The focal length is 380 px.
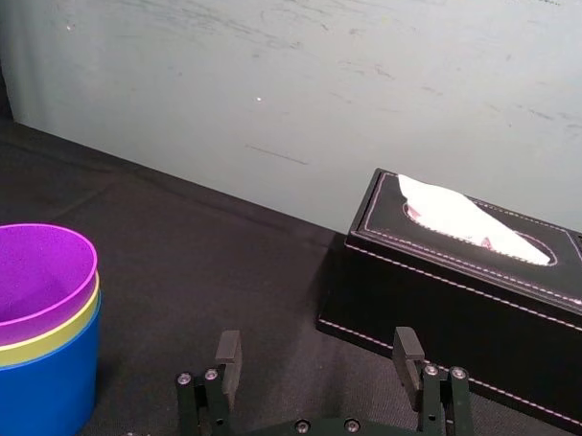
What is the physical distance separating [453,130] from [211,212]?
0.386 m

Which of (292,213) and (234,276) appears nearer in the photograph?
(234,276)

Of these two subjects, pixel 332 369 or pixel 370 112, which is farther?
pixel 370 112

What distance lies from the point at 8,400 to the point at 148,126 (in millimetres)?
674

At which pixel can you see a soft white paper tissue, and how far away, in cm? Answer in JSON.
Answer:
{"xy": [462, 219], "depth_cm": 27.5}

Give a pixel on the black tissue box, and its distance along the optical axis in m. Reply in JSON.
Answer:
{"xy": [443, 287], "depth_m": 0.240}

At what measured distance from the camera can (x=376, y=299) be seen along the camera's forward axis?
26.2 cm

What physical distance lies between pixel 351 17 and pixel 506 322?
0.474 metres

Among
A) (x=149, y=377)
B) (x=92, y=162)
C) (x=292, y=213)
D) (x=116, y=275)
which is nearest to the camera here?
(x=149, y=377)

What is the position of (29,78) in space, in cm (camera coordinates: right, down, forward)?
(-55.1, -29.5, 79.7)

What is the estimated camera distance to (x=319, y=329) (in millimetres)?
294

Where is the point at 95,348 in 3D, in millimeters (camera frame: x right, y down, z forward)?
(-96, 64, 183)

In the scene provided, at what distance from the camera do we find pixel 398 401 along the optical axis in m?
0.255

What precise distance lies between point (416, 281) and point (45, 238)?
0.699 ft

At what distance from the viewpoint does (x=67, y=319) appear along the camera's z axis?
0.152m

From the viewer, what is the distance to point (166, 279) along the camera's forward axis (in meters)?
0.311

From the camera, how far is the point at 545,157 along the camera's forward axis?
53.9cm

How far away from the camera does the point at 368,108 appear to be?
0.593 meters

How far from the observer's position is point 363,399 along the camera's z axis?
0.251 m
